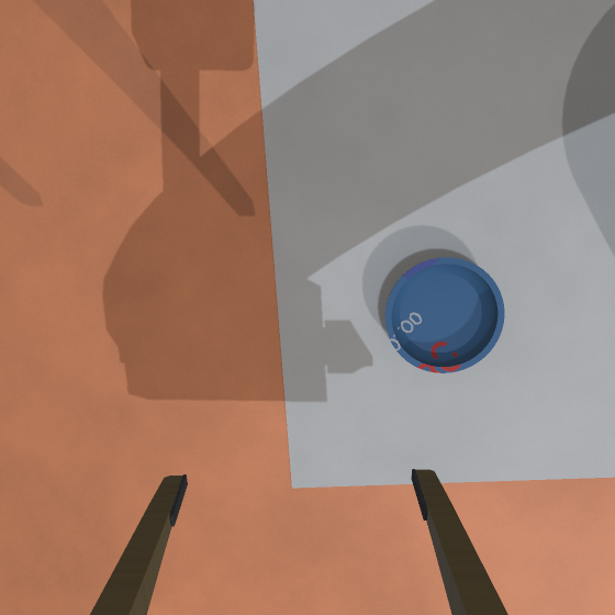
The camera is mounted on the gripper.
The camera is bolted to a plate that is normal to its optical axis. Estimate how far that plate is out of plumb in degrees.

80 deg

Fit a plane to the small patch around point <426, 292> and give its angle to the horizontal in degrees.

0 deg

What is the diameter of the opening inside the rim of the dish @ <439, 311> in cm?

4.5 centimeters

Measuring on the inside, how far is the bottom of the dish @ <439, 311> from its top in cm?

0.8 centimeters

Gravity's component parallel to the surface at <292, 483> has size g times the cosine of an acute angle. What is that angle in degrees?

86 deg

